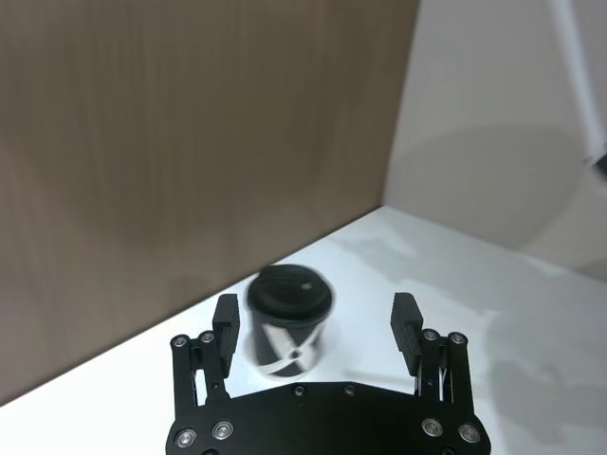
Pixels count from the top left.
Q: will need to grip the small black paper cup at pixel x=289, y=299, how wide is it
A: It measures about 7.0 cm.
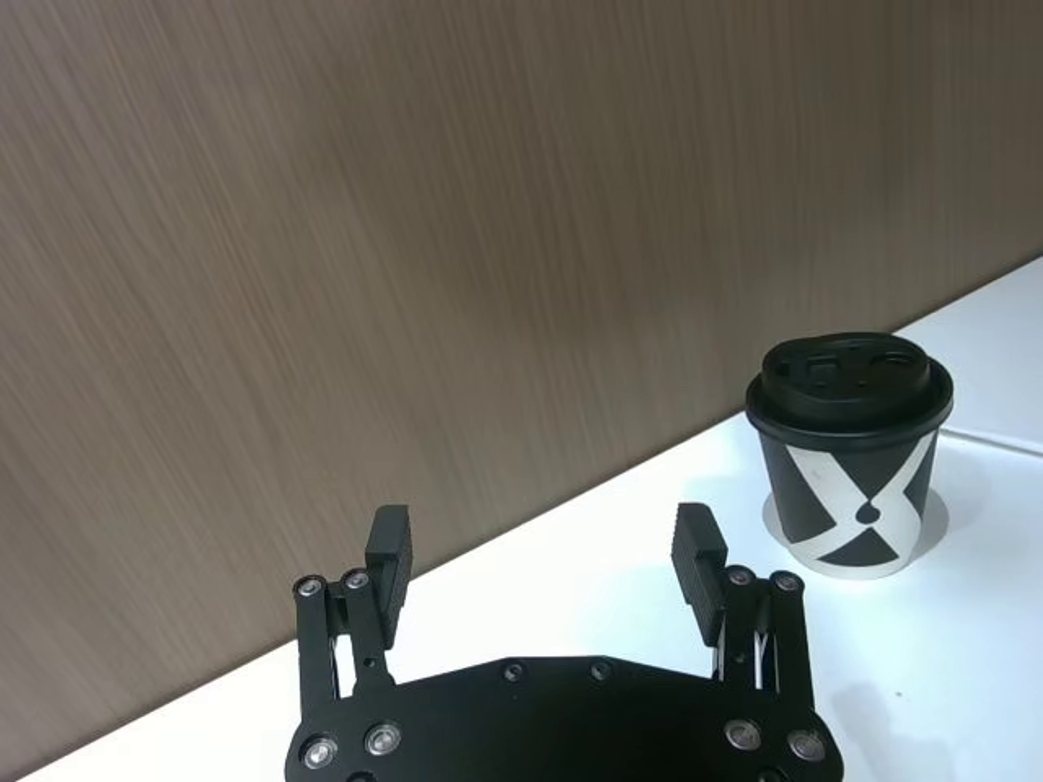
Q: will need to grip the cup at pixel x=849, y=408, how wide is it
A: It measures about 8.0 cm.
